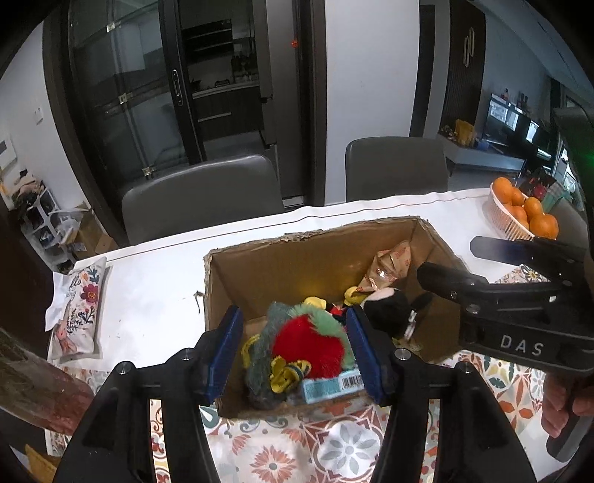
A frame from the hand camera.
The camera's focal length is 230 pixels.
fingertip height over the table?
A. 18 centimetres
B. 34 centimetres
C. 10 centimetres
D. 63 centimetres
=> A
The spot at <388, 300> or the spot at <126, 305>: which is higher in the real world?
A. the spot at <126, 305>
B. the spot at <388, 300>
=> B
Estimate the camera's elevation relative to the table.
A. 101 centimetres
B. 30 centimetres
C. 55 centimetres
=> B
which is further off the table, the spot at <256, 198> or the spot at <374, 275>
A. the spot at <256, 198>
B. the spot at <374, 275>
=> B
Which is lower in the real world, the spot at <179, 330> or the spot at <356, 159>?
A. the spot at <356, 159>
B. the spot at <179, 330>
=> B
